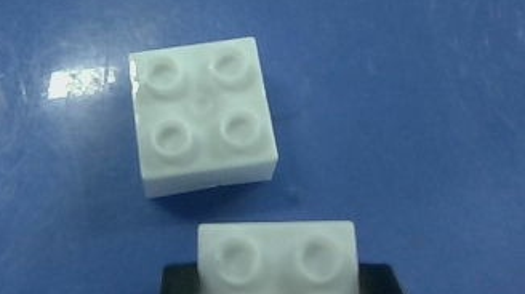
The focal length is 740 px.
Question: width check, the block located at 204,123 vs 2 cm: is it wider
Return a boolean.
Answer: True

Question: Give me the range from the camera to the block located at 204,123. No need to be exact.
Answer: The camera is 17 cm from the block located at 204,123.

